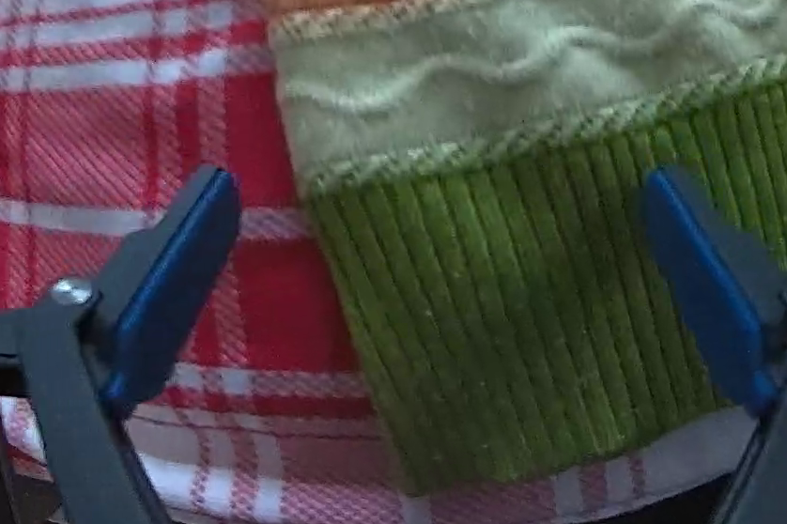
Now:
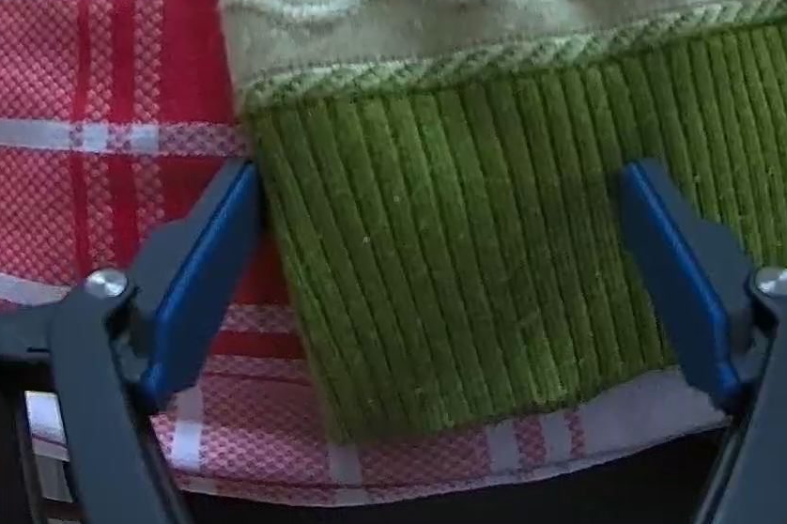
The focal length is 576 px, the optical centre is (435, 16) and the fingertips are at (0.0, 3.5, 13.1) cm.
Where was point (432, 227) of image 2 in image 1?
[491, 297]
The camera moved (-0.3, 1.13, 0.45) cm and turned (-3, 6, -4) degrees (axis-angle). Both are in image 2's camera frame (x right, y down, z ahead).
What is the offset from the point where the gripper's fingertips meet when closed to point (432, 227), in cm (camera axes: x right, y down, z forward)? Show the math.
Same point in image 1: (491, 297)
Lens distortion: too large to triangulate
Depth ≈ 10.5 cm
Right of the camera ≈ 0.0 cm
Down from the camera ≈ 4.0 cm
Offset = (right, down, depth) - fingertips = (0.0, 4.0, 10.5) - (0.0, 3.5, 13.1) = (0.0, 0.5, -2.6) cm
Between the fingers? maybe
